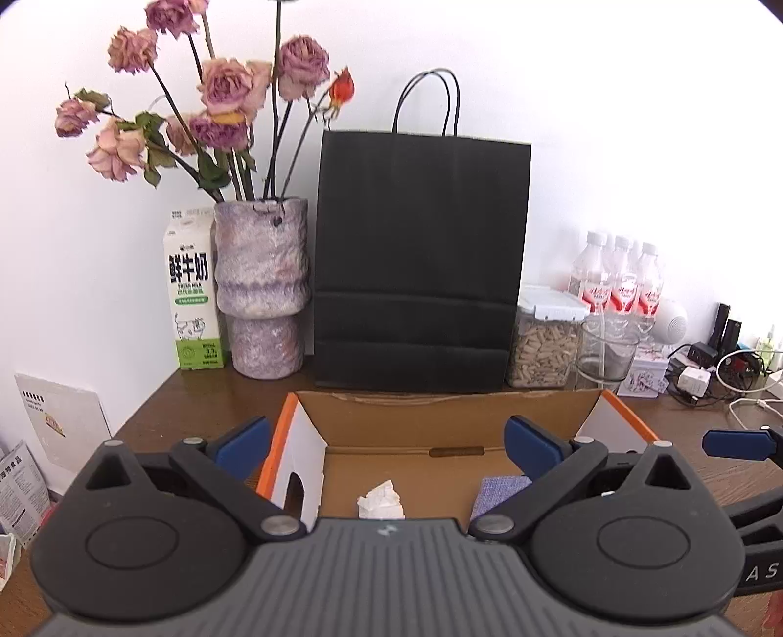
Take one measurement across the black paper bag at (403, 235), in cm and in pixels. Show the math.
Physical size: about 25.0 cm
Edge pixels: (316, 230), (523, 244)
Size in the image = sqrt((523 - 316)^2 + (244 - 230)^2) = 207 px
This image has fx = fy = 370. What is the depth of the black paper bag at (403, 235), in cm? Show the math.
Distance = focal length * physical size / size in the image = 370 * 25.0 / 207 = 44.7 cm
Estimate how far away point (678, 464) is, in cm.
6.7
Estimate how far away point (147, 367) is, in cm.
61.6
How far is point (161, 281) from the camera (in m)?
0.555
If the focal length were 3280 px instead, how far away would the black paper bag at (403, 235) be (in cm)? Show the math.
Distance = focal length * physical size / size in the image = 3280 * 25.0 / 207 = 396.1 cm
